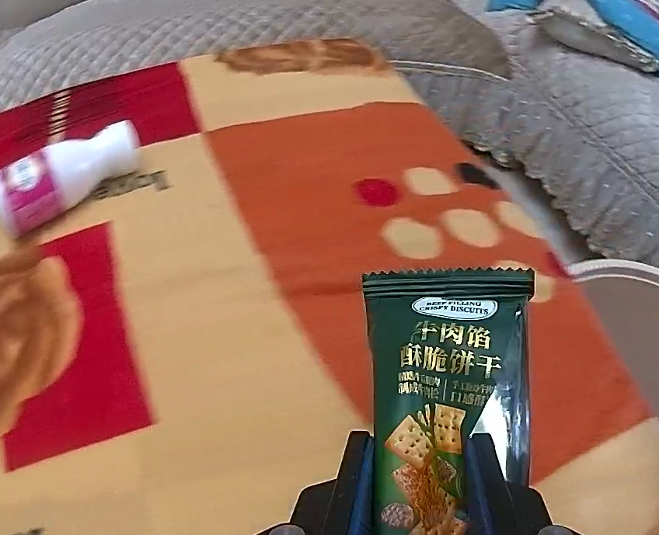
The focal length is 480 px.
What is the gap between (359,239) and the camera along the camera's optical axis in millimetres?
278

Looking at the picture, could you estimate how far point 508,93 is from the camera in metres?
1.078

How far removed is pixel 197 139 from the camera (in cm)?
35.8

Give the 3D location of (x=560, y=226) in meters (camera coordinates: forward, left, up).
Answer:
(1.010, -0.525, 0.107)

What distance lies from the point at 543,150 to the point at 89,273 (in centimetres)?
101.5

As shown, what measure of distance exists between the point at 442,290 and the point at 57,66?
3.476 ft

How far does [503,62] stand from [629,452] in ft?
3.619

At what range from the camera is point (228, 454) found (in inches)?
7.47

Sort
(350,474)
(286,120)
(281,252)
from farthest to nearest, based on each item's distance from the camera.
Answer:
(286,120) > (281,252) > (350,474)

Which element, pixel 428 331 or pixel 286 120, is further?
pixel 286 120

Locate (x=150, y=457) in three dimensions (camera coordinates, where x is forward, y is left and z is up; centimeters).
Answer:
(18.8, 8.2, -7.9)

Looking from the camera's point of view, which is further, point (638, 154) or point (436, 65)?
point (436, 65)

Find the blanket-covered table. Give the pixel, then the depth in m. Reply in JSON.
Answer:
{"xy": [207, 324], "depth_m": 0.237}

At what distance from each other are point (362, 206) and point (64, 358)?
0.196 meters

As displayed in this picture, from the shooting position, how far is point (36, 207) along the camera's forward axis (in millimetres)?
271

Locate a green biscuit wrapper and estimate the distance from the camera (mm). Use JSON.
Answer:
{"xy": [445, 387], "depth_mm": 112}

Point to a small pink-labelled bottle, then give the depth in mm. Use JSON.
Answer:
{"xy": [52, 184], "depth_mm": 274}

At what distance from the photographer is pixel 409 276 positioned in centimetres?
12.9

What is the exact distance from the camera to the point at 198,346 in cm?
22.8

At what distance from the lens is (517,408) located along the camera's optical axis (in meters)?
0.108
